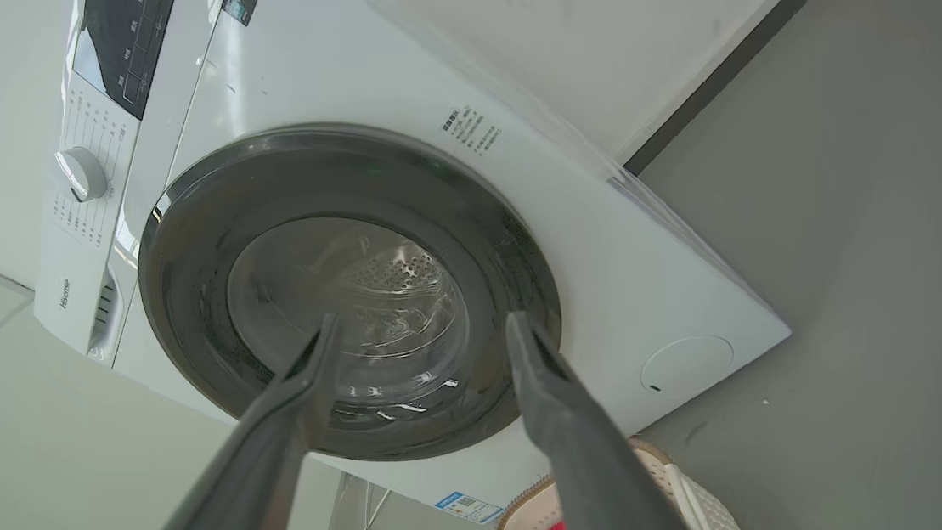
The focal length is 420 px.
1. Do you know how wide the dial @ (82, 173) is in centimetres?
around 5cm
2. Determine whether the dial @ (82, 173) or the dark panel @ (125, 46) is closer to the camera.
the dark panel
